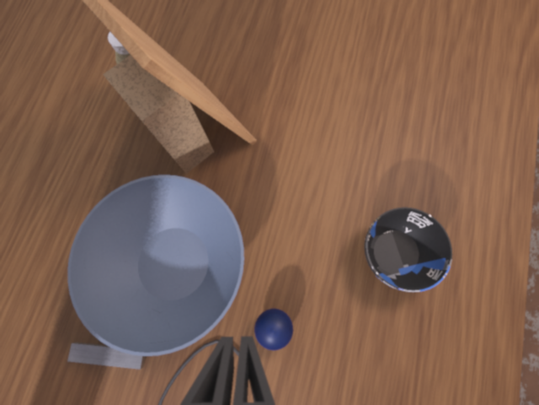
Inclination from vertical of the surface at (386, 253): 90°
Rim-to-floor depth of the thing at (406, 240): 0.042 meters
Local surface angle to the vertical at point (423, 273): 34°
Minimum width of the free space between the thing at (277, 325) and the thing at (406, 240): 0.110 meters
